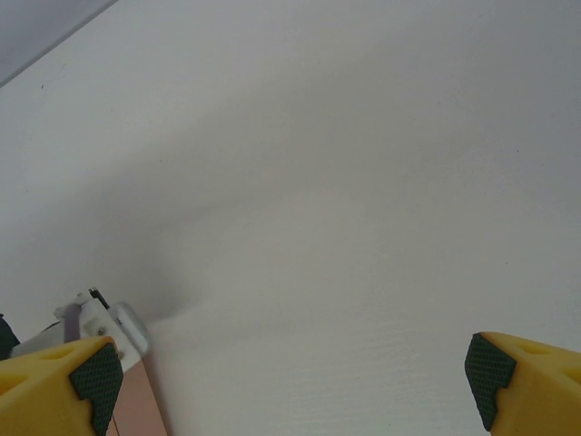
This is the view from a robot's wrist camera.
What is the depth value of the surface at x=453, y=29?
roughly 24.9 centimeters

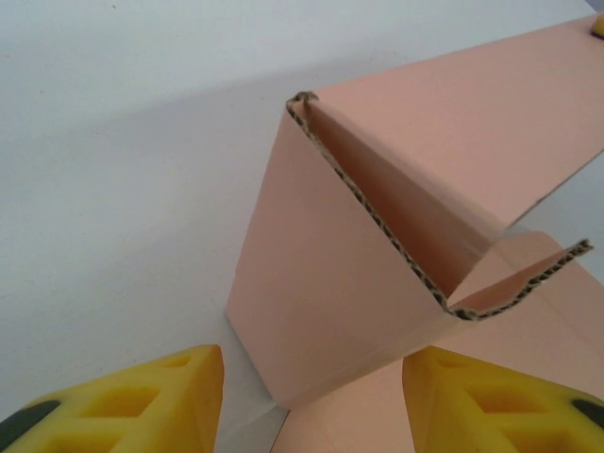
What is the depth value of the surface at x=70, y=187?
roughly 14.3 centimeters

